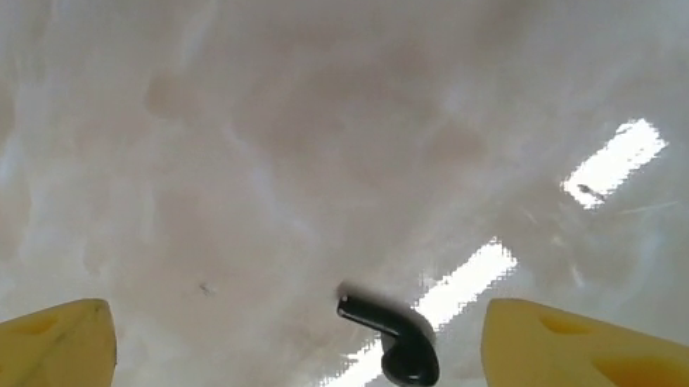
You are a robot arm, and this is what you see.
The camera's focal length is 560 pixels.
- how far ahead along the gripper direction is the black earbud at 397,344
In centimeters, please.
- 4.2 cm
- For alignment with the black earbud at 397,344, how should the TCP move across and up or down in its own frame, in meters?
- right 0.028 m and down 0.052 m
